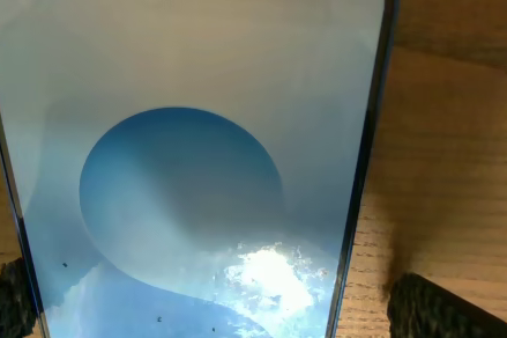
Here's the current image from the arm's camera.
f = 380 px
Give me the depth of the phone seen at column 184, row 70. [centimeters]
~6.8cm.
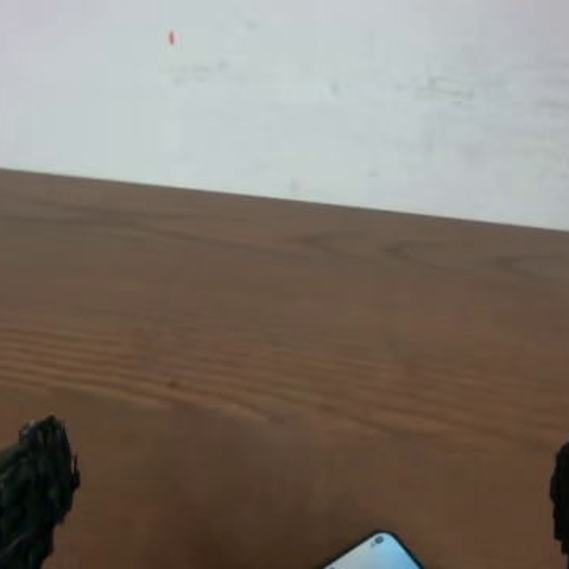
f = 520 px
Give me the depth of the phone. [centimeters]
~24.9cm.
